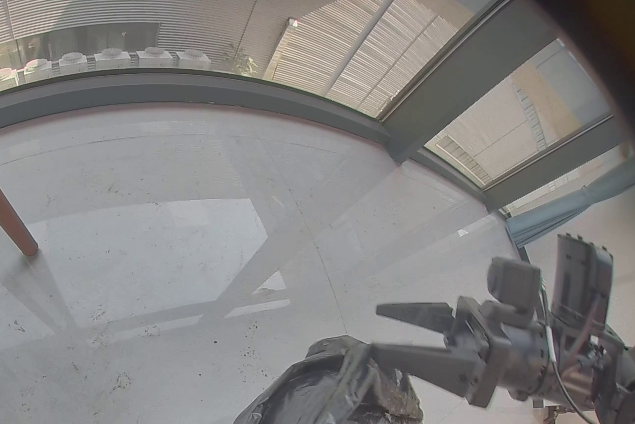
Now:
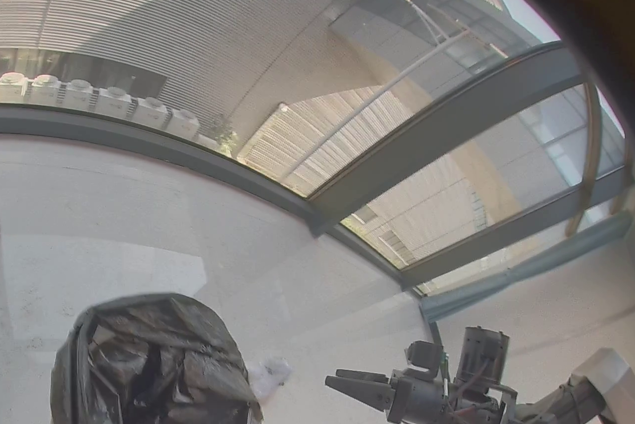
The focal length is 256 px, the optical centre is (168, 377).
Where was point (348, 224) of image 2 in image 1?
[428, 145]
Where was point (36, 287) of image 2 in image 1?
[105, 311]
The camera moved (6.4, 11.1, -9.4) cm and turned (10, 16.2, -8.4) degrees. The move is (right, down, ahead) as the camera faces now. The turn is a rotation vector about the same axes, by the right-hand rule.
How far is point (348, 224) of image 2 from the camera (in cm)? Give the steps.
In image 1: (428, 145)
Lens distortion: too large to triangulate
Depth by eye ≈ 103.3 cm
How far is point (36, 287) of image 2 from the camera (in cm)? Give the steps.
In image 1: (105, 311)
Lens distortion: too large to triangulate
Depth by eye ≈ 42.0 cm
